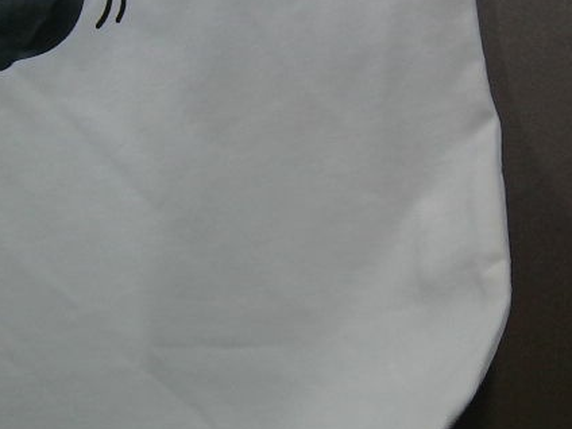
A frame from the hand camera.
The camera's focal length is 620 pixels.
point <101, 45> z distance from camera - 286 millimeters
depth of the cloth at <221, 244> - 255 millimeters
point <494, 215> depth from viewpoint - 225 millimeters
